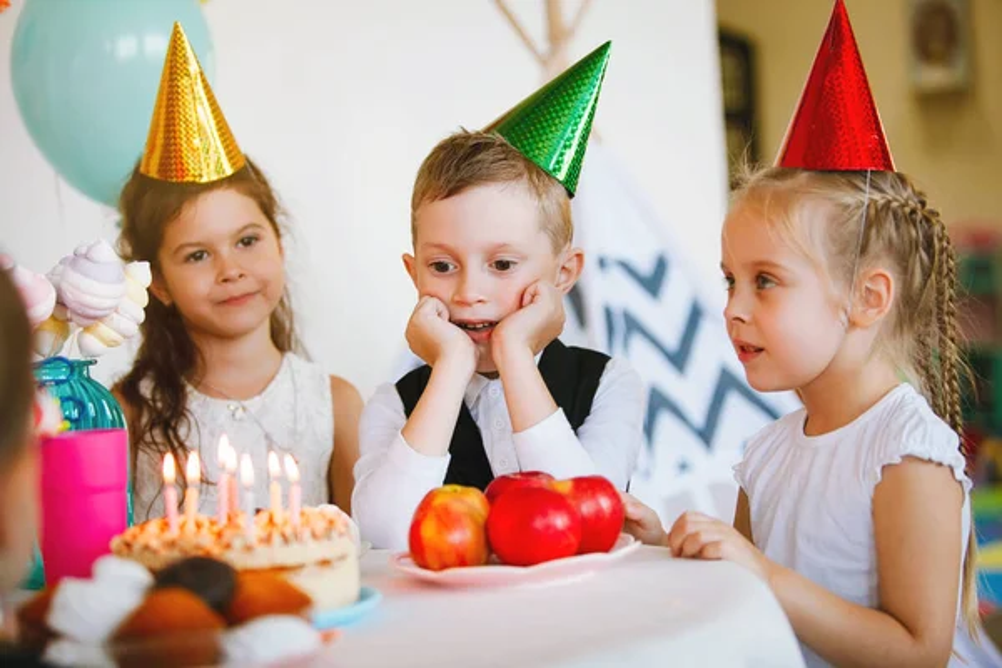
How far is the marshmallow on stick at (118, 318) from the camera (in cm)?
123.5
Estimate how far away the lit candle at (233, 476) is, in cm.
98.3
